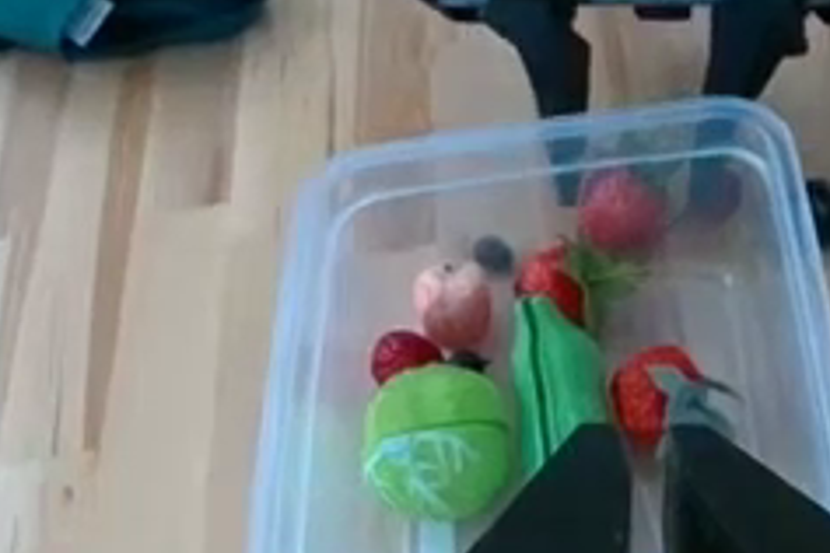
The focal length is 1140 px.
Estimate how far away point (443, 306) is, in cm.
41.7
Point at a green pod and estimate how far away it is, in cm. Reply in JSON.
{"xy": [555, 351], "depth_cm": 39.4}
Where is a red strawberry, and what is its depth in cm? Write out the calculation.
Pixel: (625, 204)
Opposite edges: (579, 211), (667, 211)
Span in the image = 667 − 579 = 88 px
Real span ≈ 3.4 cm
Depth = focal length × real span ÷ span in the image = 1140 × 3.4 ÷ 88 = 44.0 cm
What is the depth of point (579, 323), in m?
0.415
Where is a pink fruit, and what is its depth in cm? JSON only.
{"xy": [453, 299], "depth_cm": 41.8}
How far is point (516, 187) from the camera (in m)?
0.438
